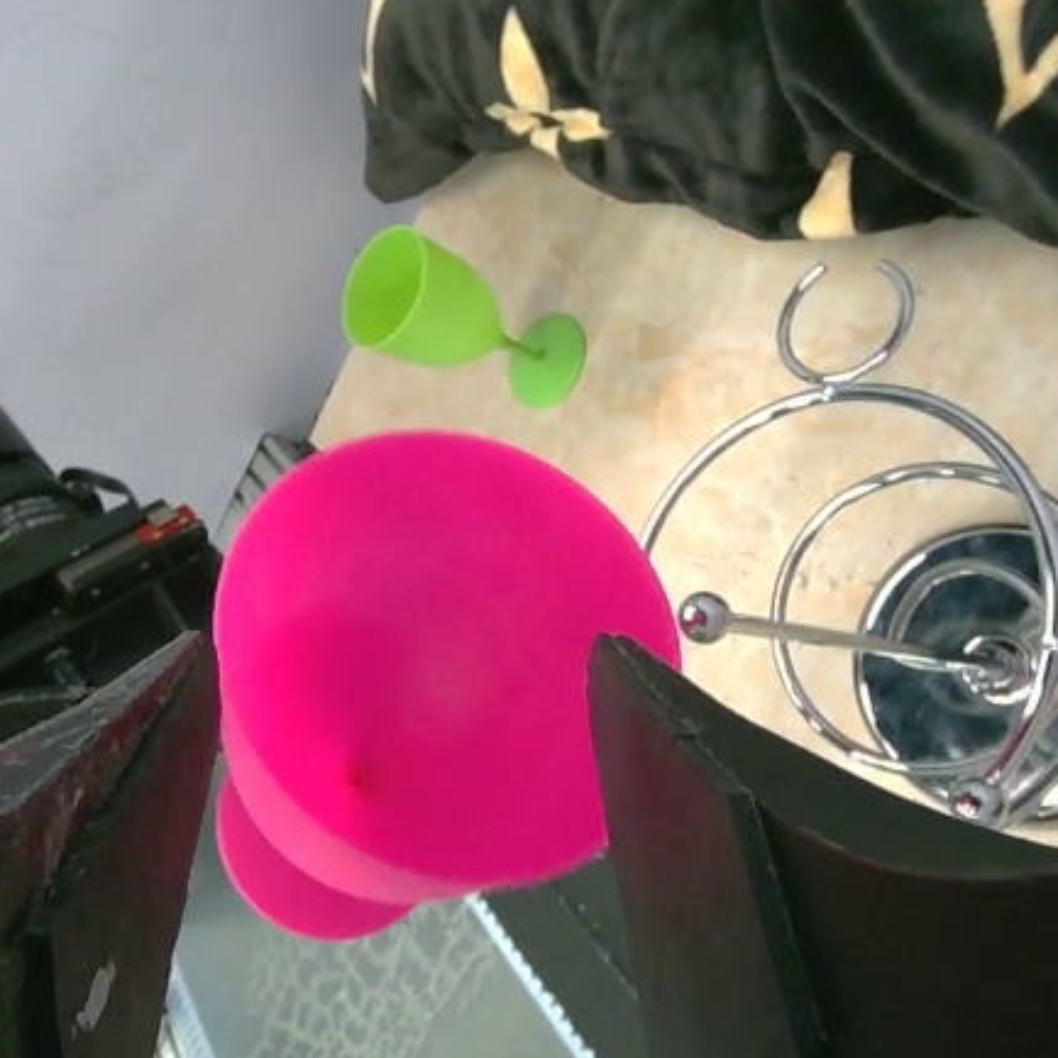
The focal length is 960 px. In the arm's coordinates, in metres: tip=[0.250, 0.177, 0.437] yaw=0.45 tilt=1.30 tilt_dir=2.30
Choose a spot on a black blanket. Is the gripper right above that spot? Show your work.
Black blanket: pixel (819, 84)
Going straight down, the gripper lands at: (534, 673)
Offset right in the picture ≈ -0.012 m, after correcting for the viewing angle (in raw pixels, the point is right of the landing spot)
Offset up in the picture ≈ 0.289 m
Picture right, in the arm's axes = (cos(yaw), sin(yaw)) = (cos(0.45), sin(0.45)) = (0.900, 0.435)
Picture up, in the arm's axes = (-sin(yaw), cos(yaw)) = (-0.435, 0.900)
Move = offset right × picture right + offset up × picture up = -0.012 × (0.900, 0.435) + 0.289 × (-0.435, 0.900) = (-0.137, 0.255) m
Goal = tip + move = (0.250, 0.177) + (-0.137, 0.255) = (0.113, 0.432) m
Length of the move = √((-0.137)² + 0.255²) = 0.289 m
Lined up (within 0.02 m)? 0.289 ≥ 0.02, so no
